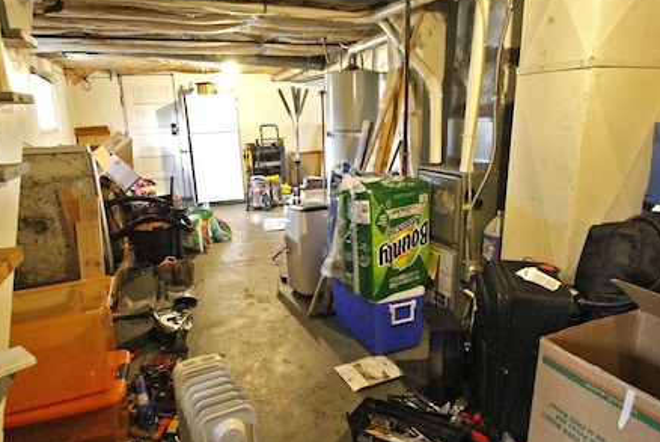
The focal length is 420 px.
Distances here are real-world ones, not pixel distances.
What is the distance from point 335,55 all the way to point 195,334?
3867mm

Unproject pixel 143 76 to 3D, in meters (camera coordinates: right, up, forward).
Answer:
(-3.18, 2.47, 7.15)

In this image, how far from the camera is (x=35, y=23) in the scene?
11.2ft

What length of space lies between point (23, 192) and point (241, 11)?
187cm

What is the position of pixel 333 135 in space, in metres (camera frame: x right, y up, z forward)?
(0.04, 0.86, 4.22)

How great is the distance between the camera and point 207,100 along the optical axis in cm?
670

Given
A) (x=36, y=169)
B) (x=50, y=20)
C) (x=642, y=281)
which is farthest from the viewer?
(x=50, y=20)

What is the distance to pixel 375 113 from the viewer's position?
13.4ft

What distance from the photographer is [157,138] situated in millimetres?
7374

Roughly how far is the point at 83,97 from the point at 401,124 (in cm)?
609

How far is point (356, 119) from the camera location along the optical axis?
4044 mm

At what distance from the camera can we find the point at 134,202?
4.30 meters

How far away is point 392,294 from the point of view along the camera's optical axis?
7.94 feet

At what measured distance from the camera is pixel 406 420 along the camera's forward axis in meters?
1.76

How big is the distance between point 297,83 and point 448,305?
17.4 feet

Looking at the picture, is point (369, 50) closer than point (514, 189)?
No

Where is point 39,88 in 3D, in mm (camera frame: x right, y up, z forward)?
(-3604, 1643, 5185)

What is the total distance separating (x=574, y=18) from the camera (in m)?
1.77

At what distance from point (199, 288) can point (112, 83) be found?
5207 millimetres

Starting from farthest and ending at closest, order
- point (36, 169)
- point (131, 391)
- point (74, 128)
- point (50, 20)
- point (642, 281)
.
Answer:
point (74, 128) → point (50, 20) → point (36, 169) → point (131, 391) → point (642, 281)

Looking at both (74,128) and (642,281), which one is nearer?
(642,281)

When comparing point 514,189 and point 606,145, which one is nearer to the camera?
point 606,145

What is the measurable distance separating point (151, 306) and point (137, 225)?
0.95 meters
